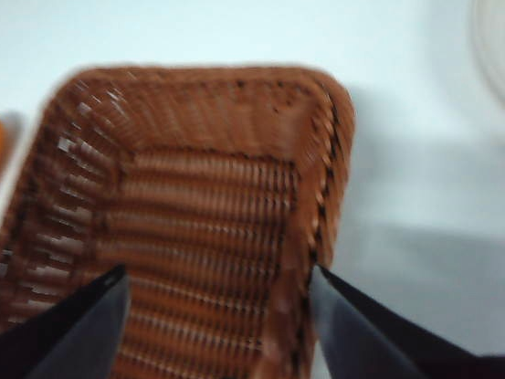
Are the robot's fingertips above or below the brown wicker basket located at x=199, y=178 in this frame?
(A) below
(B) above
A

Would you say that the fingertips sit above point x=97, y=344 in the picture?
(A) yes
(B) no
A

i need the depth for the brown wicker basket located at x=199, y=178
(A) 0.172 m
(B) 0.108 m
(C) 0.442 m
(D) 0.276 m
D

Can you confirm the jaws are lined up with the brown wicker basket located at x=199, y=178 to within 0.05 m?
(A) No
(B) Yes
B

